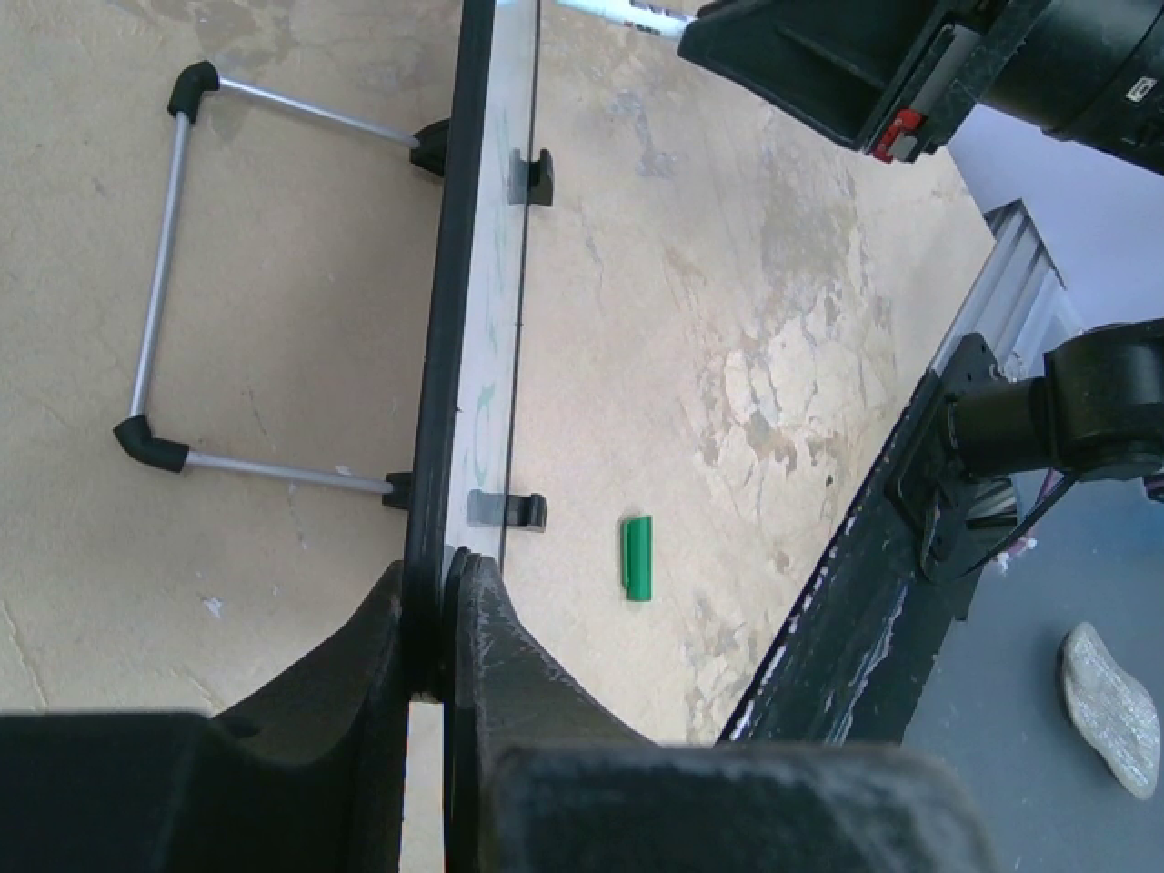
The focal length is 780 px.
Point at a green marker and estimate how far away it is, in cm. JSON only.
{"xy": [637, 528], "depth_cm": 38.4}
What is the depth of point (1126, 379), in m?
0.448
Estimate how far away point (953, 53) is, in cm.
25.3
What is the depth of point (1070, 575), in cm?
63.9
